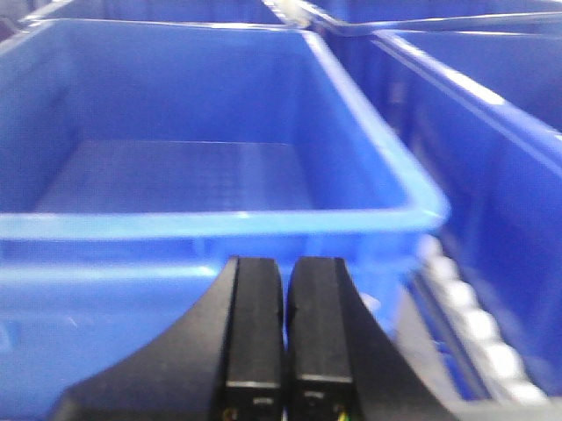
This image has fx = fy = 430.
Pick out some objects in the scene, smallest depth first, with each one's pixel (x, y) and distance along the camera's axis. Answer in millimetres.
- white roller track: [500, 367], 342 mm
- blue plastic bin: [480, 112], 368 mm
- blue plastic bin: [136, 159], 564 mm
- blue plastic bin: [542, 23], 657 mm

